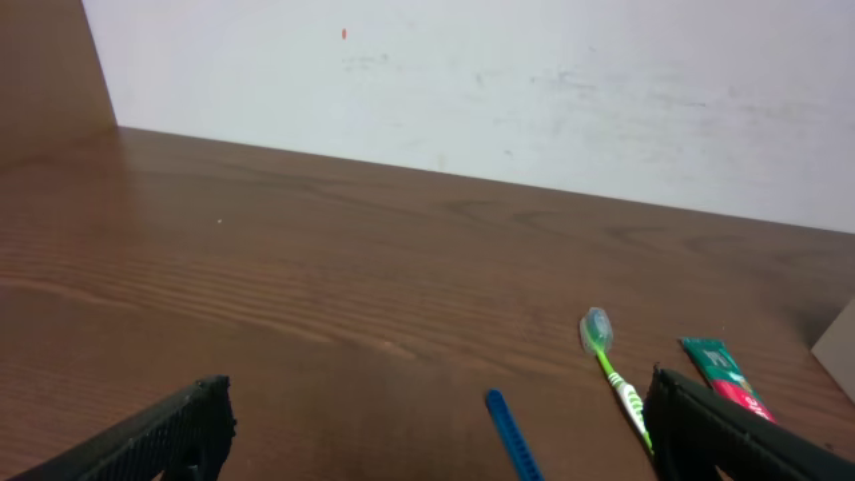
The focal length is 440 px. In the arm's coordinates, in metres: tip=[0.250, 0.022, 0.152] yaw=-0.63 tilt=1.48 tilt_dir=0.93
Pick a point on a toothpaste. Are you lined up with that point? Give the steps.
Toothpaste: pixel (708, 353)
Spot straight below the gripper: below the picture
Gap right in the picture ≈ 0.240 m
Gap up in the picture ≈ 0.183 m
Picture right, in the arm's axes = (cos(yaw), sin(yaw)) = (cos(-0.63), sin(-0.63)) = (0.808, -0.589)
Picture up, in the arm's axes = (-sin(yaw), cos(yaw)) = (0.589, 0.808)
Move = gap right · picture right + gap up · picture up = 0.240 · (0.808, -0.589) + 0.183 · (0.589, 0.808) = (0.302, 0.007) m
Target = tip + move = (0.250, 0.022) + (0.302, 0.007) = (0.552, 0.029) m
Distance to move = √(0.302² + 0.007²) = 0.302 m
Lined up (within 0.02 m)? 0.302 ≥ 0.02, so no
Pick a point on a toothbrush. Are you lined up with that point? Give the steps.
Toothbrush: pixel (595, 326)
Spot straight below the gripper: below the picture
Gap right in the picture ≈ 0.149 m
Gap up in the picture ≈ 0.194 m
Picture right, in the arm's axes = (cos(yaw), sin(yaw)) = (cos(-0.63), sin(-0.63)) = (0.808, -0.589)
Picture up, in the arm's axes = (-sin(yaw), cos(yaw)) = (0.589, 0.808)
Move = gap right · picture right + gap up · picture up = 0.149 · (0.808, -0.589) + 0.194 · (0.589, 0.808) = (0.235, 0.069) m
Target = tip + move = (0.250, 0.022) + (0.235, 0.069) = (0.485, 0.091) m
Distance to move = √(0.235² + 0.069²) = 0.245 m
Lined up (within 0.02 m)? 0.245 ≥ 0.02, so no
